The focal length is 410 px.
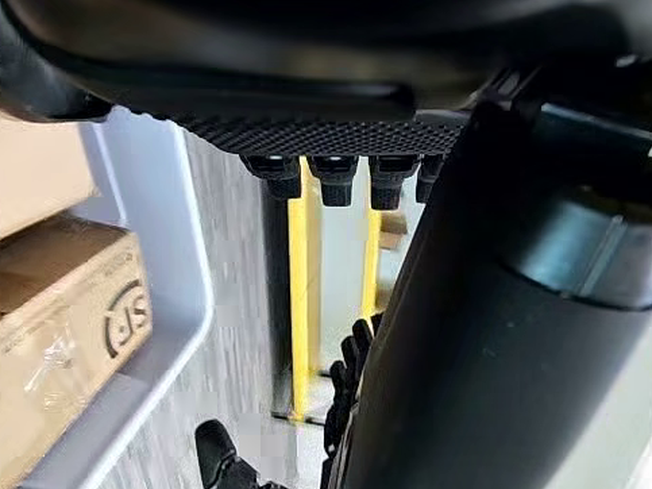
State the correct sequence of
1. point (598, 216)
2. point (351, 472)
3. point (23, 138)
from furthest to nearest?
point (23, 138), point (351, 472), point (598, 216)

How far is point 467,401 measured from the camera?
74mm

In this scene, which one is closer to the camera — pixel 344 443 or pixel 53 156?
pixel 344 443

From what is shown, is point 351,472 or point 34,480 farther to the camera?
point 34,480

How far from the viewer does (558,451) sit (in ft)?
0.248

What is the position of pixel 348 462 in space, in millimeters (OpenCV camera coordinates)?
(6, 54, 102)

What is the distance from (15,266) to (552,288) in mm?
439

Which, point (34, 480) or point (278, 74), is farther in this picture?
point (34, 480)

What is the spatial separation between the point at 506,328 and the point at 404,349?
2.2cm

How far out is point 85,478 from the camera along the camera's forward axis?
1.253 feet

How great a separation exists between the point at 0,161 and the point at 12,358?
0.515 feet

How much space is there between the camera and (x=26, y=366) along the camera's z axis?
1.175ft

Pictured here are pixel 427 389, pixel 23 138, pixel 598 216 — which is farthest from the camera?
pixel 23 138

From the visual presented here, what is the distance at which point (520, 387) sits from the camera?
70 millimetres

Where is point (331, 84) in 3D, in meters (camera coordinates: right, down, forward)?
(0.001, -0.024, 0.061)

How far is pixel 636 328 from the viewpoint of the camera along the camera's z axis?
62mm

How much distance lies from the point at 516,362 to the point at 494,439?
0.018m

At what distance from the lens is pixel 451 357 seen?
0.074m

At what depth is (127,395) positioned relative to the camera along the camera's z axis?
1.492 feet

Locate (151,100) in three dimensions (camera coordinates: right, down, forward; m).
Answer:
(-0.029, -0.024, 0.071)

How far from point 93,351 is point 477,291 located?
462mm

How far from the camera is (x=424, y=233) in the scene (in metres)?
0.074
